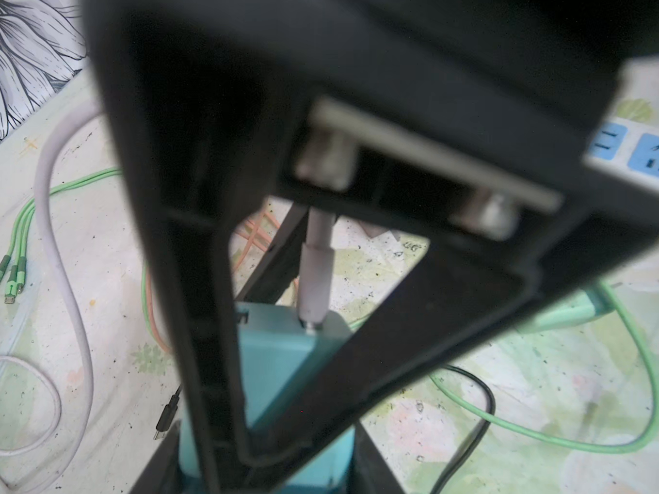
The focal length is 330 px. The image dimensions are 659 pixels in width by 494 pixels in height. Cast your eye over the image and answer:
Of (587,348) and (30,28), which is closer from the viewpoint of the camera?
(587,348)

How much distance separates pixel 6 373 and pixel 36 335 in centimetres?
3.6

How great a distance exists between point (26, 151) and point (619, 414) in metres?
0.60

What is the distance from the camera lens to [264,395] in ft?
0.23

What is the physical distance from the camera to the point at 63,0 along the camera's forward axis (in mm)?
403

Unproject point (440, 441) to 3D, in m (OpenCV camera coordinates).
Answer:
(0.064, 0.110, 0.214)

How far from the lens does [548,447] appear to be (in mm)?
214

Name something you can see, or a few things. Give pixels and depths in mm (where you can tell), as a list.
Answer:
- lilac cable connector (313,278)
- teal charger block (279,365): 70 mm

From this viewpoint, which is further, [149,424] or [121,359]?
[121,359]

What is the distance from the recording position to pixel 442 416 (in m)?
0.22

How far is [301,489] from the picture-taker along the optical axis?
7.3cm

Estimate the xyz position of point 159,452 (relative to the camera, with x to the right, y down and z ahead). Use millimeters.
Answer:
(-41, 47, 72)

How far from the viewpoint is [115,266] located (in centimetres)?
27.6

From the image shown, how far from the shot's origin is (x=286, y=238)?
0.318ft

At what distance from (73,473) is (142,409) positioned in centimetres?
6.1

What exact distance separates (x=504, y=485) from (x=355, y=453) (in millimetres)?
172

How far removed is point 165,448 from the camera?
73mm

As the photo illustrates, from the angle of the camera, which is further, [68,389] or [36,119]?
[36,119]
